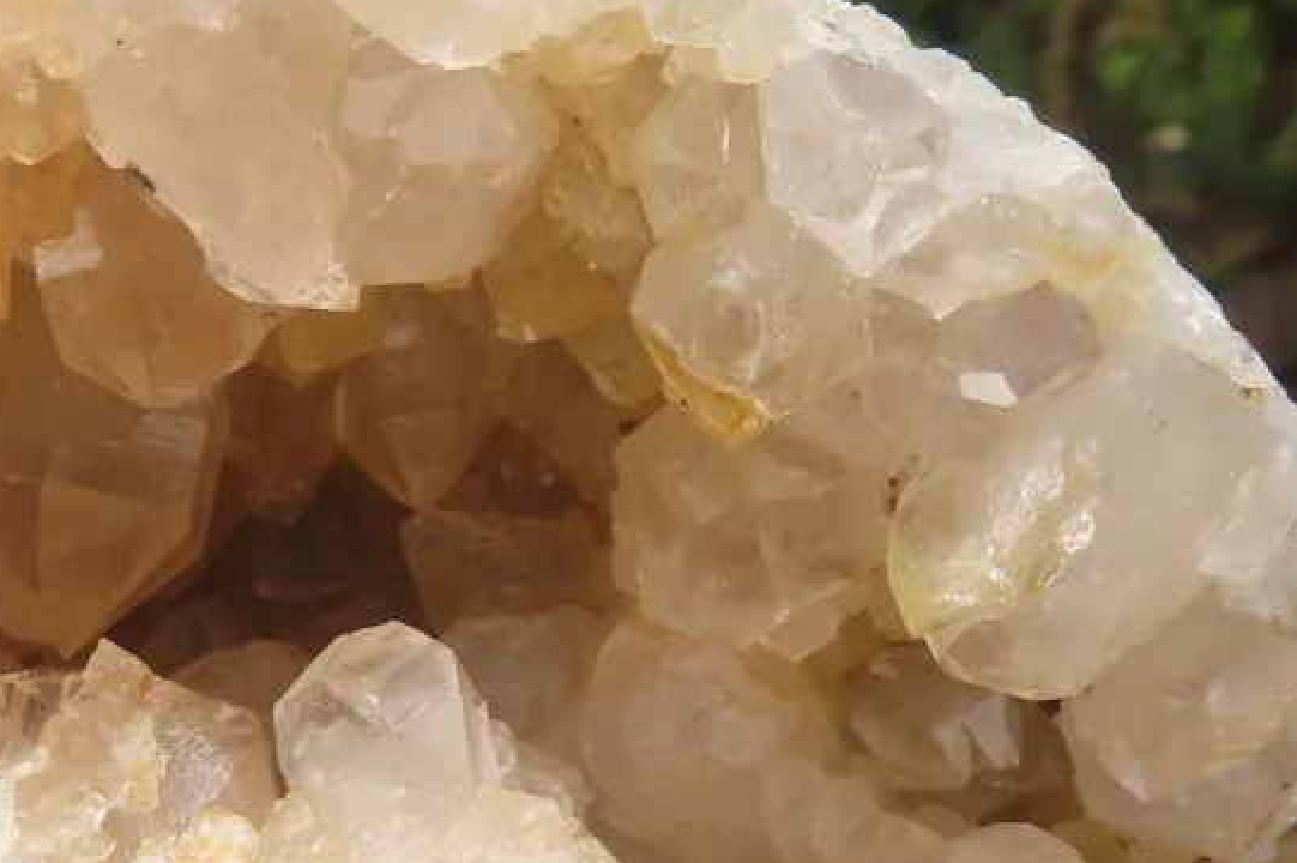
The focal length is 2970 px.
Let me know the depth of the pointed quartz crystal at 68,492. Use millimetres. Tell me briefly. Looking through the camera, the pointed quartz crystal at 68,492 is about 169 mm away.
